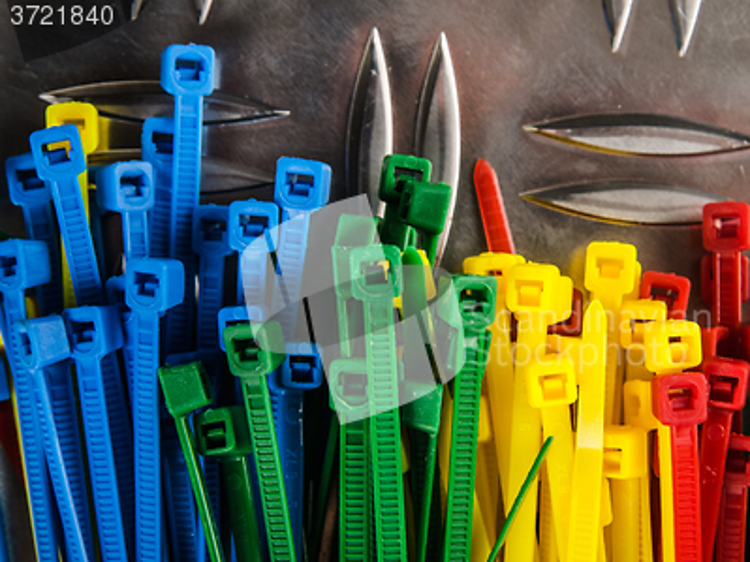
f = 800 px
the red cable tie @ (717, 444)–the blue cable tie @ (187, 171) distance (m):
0.065
